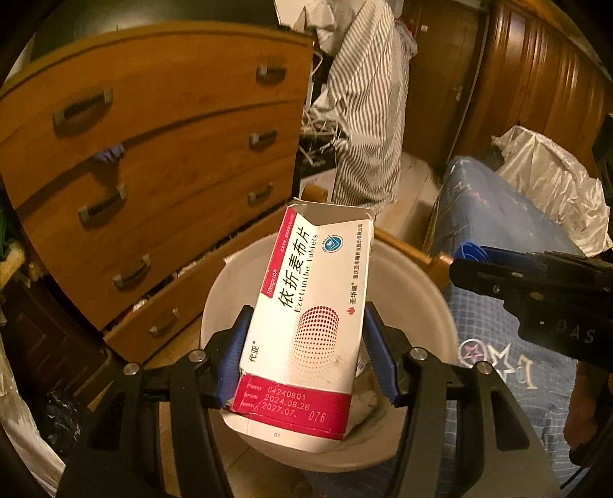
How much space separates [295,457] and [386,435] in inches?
3.73

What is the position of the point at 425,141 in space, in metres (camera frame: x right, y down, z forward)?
(1.234, -1.214, 2.055)

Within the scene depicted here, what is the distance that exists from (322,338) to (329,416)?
37mm

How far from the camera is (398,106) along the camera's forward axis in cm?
125.8

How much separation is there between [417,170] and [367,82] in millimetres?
1282

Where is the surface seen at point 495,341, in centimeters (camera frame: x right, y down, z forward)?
(26.0, 11.8, 23.5)

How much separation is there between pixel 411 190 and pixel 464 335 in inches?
63.80

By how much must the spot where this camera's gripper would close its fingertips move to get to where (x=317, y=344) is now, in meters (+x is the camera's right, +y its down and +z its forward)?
(0.004, 0.006, -0.027)

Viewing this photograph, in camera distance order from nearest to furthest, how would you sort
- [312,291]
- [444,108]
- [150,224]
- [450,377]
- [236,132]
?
[450,377] < [312,291] < [150,224] < [236,132] < [444,108]

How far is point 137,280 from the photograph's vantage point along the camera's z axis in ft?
1.43

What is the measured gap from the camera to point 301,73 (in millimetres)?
512

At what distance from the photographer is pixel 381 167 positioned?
1189 millimetres

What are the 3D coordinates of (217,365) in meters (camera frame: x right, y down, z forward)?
(-0.033, 0.039, 0.074)

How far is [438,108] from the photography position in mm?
1777

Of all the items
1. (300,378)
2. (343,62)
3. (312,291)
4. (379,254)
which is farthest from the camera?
(343,62)

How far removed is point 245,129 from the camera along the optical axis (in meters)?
0.50

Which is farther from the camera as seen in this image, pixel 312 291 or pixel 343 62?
pixel 343 62

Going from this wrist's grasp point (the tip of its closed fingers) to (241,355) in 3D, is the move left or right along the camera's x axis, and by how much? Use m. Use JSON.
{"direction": "left", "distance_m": 0.029}

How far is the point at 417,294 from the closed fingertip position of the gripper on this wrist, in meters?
0.16

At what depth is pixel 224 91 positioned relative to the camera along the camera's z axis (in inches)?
14.85

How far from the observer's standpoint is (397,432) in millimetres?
162

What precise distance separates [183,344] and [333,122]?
3.390ft

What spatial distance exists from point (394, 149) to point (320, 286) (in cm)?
149.0

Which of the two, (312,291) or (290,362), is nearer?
(290,362)

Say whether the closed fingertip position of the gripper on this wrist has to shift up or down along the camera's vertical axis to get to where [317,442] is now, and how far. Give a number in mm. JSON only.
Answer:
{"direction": "down", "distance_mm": 41}

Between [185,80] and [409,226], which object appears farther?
[409,226]

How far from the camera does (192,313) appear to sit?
25.20 inches
